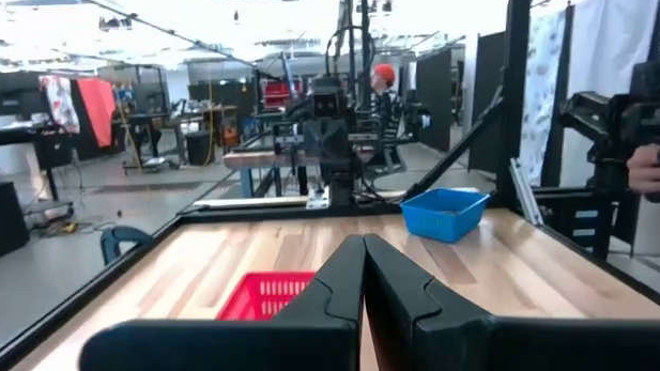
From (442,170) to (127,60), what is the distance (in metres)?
5.013

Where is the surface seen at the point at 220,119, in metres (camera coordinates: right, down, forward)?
(-1.595, -0.967, 5.090)

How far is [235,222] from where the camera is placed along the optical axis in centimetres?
76.8

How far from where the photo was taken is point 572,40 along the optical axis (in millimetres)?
2744

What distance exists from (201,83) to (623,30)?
4601 mm

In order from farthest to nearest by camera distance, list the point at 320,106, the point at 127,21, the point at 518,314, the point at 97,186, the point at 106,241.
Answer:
the point at 97,186 → the point at 127,21 → the point at 106,241 → the point at 320,106 → the point at 518,314

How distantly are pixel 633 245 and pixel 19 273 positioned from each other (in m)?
4.313

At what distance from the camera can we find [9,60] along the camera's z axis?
4.185 m

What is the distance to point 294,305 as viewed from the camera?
6.3 cm

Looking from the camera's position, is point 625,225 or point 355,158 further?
point 625,225

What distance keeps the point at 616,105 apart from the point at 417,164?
3.384 metres

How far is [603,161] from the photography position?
75.1 centimetres

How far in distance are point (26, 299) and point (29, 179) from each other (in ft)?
8.805

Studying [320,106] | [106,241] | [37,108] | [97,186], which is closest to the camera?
[320,106]

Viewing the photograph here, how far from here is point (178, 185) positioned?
4.681 metres

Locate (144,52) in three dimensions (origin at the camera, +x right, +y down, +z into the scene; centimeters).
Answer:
(-240.4, -172.2, 451.7)

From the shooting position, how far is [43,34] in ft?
13.785

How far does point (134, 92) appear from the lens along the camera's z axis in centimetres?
478.3

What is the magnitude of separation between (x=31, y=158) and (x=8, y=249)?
1743mm

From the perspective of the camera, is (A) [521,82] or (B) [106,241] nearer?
(B) [106,241]

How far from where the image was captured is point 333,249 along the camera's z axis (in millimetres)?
604

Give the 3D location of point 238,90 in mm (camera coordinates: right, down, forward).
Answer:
(-1300, -1343, 4924)
